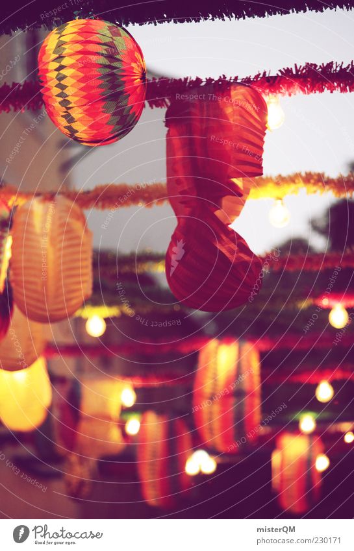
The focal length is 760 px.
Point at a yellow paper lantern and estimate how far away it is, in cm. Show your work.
Location: (50, 259)
Opposite edges: (50, 321), (56, 196)
Apparent size = √((56 - 50)² + (321 - 196)²) = 125 px
Physical size ≈ 28.8 cm
Distance = focal length × physical size / apparent size = 760 × 28.8 / 125 = 175.1 cm
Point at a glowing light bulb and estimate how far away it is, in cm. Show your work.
Location: (274, 113)
Opposite edges: (273, 95), (275, 129)
Apparent size = √((275 - 273)² + (129 - 95)²) = 34 px
Physical size ≈ 7.8 cm
Distance = focal length × physical size / apparent size = 760 × 7.8 / 34 = 174.4 cm
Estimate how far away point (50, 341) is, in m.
1.741
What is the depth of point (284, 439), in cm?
174.2
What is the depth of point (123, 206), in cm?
174.2
